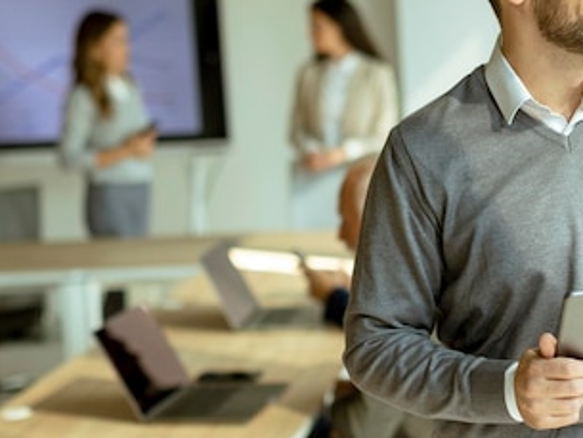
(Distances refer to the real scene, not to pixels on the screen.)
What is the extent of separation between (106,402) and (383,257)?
1890mm

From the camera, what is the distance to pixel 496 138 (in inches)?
79.6

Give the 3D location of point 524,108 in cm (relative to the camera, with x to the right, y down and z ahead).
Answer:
(31, -15, 202)

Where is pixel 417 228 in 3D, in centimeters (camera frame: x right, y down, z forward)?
(17, 1, 202)

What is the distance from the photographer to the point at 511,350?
200 centimetres

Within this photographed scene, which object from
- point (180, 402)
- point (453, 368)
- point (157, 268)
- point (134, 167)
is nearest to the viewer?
point (453, 368)

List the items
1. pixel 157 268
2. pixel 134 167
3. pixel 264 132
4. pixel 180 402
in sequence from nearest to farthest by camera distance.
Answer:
pixel 180 402 → pixel 157 268 → pixel 134 167 → pixel 264 132

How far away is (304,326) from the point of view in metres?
4.50

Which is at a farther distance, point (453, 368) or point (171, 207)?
point (171, 207)

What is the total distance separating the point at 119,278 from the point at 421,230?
369 cm

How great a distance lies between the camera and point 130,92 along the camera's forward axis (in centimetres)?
717

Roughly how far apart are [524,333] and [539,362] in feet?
0.53

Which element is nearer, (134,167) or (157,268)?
(157,268)

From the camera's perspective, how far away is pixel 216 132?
873cm

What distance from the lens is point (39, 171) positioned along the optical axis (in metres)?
9.24

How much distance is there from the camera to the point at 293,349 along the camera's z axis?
4216 mm

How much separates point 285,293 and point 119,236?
2445 mm

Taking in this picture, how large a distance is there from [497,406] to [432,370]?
11cm

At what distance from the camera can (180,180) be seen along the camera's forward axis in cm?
906

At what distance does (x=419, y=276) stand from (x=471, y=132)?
204mm

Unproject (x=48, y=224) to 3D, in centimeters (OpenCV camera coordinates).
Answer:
(-145, 3, 925)

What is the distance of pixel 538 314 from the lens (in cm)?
198
